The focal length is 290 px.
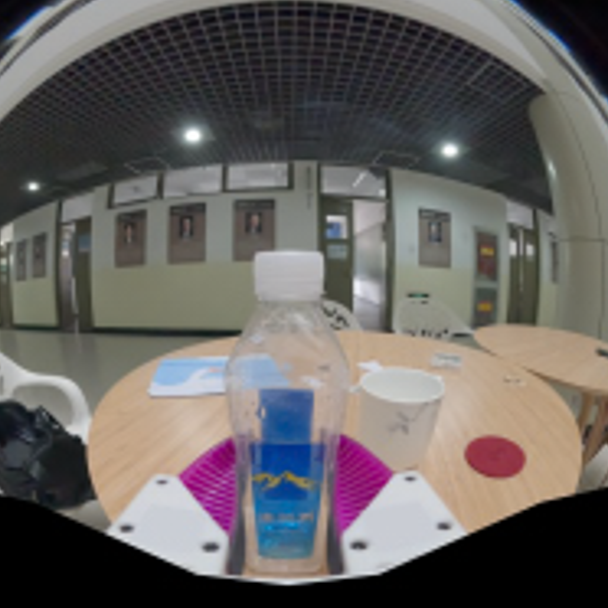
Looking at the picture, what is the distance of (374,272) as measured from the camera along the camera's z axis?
14.064 feet

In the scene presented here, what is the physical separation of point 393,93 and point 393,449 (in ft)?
9.597

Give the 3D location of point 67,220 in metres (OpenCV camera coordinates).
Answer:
(-4.027, -1.559, 3.463)

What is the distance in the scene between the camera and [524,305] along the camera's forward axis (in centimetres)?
444.2

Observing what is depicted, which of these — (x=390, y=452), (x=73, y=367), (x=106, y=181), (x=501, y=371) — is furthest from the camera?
(x=106, y=181)

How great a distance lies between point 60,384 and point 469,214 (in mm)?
5408

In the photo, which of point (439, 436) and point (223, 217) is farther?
point (223, 217)

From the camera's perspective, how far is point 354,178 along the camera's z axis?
4.062 metres

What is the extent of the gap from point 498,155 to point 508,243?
205.5 cm

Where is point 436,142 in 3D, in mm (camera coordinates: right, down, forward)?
(1727, -2119, 2956)

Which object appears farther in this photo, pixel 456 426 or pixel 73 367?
pixel 73 367

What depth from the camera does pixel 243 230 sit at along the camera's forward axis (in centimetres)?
381.3

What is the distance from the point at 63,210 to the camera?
11.257 ft

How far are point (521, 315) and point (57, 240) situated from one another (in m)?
8.804

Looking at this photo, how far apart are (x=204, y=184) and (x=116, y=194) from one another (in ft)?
4.955

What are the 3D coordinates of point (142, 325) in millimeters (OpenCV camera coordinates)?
(-2428, 284, 3815)

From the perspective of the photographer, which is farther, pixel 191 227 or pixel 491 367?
pixel 191 227

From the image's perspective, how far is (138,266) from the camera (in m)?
3.707

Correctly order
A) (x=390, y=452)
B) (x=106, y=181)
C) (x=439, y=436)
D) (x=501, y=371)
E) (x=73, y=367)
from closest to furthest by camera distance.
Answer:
(x=390, y=452)
(x=439, y=436)
(x=501, y=371)
(x=73, y=367)
(x=106, y=181)

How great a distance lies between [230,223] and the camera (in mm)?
3784

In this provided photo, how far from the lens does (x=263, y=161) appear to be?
3710mm

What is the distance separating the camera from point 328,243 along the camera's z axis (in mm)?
4145

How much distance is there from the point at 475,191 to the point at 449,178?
1.990ft
